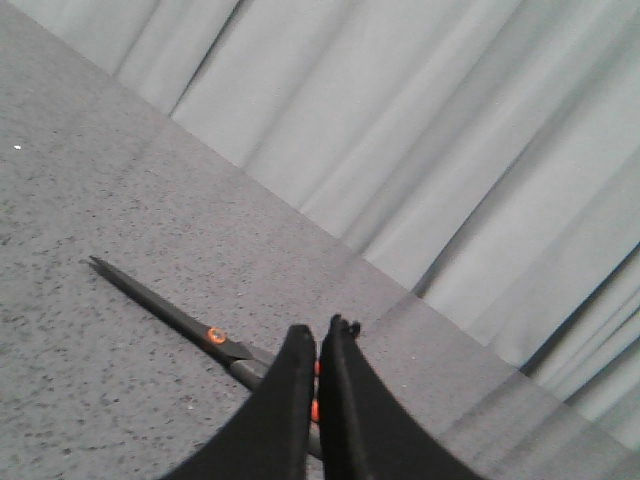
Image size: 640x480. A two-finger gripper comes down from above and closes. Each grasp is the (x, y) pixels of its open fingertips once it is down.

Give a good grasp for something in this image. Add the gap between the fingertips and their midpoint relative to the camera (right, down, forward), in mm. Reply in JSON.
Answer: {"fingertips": [[191, 361], [206, 318]], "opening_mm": 43, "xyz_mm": [-69, 68, 283]}

